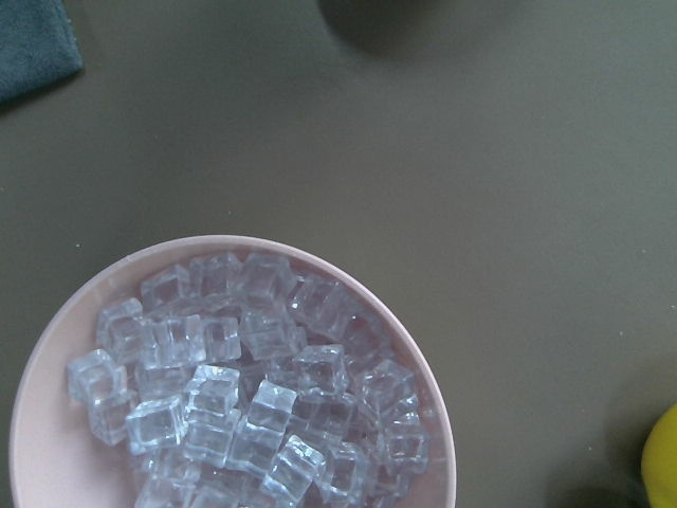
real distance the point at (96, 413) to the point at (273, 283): 4.6 inches
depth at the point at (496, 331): 11.6 inches
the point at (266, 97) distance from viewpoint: 12.3 inches
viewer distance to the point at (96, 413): 9.8 inches
